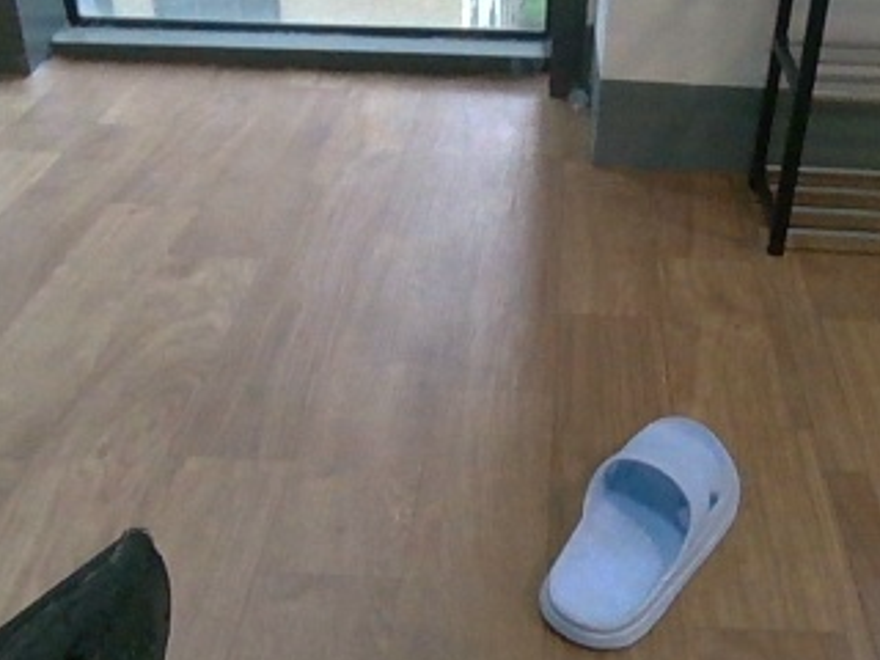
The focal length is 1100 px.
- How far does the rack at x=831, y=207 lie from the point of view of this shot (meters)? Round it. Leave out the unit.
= 1.30
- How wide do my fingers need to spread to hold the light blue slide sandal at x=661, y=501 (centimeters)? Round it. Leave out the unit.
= 10
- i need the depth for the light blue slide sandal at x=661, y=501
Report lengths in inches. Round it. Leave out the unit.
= 31
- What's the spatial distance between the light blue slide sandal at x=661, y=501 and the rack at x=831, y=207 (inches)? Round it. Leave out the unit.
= 25
